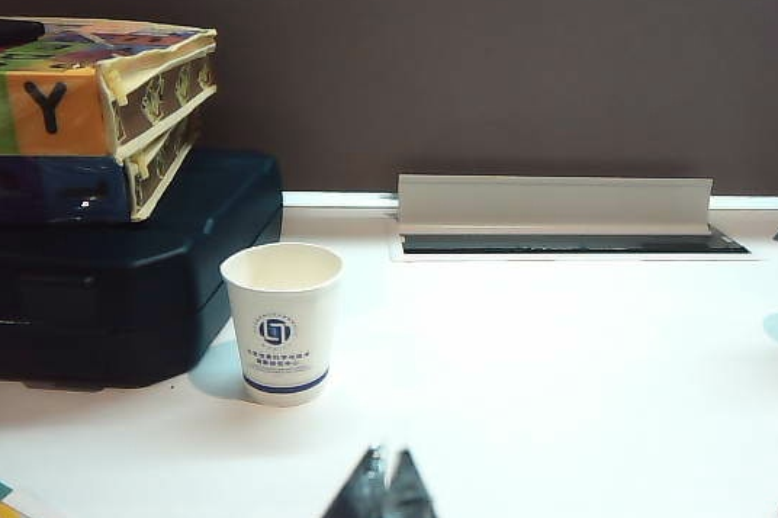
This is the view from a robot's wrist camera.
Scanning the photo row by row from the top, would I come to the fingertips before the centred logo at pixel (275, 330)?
Nope.
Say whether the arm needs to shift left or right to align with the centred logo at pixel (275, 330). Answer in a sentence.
To line up with the centred logo at pixel (275, 330), the gripper must shift left.
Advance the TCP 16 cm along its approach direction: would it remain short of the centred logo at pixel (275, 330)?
yep
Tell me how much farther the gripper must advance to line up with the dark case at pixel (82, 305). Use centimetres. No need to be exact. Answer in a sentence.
Along where the gripper points, the separation between its tips and the dark case at pixel (82, 305) is 26 cm.
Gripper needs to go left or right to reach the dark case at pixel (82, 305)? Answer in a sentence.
Compared with the jaws, the dark case at pixel (82, 305) is off to the left.
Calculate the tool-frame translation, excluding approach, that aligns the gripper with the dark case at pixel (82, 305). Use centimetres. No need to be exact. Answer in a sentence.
The in-plane displacement from the gripper axis to the dark case at pixel (82, 305) amounts to 22 cm left and 16 cm down.
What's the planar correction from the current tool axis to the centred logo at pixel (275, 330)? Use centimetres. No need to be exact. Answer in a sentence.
The alignment correction needed for the centred logo at pixel (275, 330) in the gripper's own frame is 10 cm left and 17 cm down.
